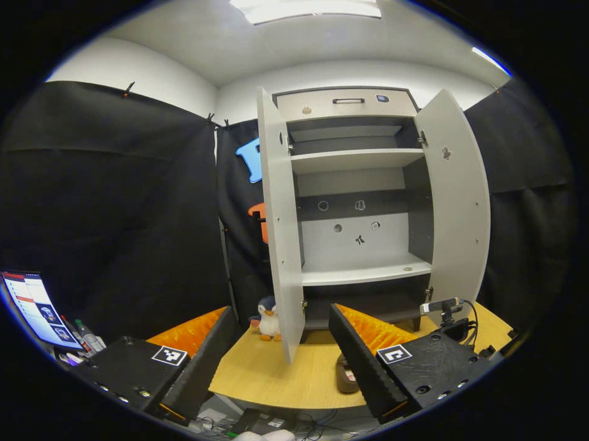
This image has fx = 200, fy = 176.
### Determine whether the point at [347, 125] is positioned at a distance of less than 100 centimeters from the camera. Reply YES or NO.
YES

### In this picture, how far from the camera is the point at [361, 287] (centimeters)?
around 81.7 centimeters

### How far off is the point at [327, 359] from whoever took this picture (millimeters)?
around 502 millimeters

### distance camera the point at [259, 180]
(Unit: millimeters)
around 1223 millimeters

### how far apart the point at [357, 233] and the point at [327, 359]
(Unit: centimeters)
around 62.1 centimeters

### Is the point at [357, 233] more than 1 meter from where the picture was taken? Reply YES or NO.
NO

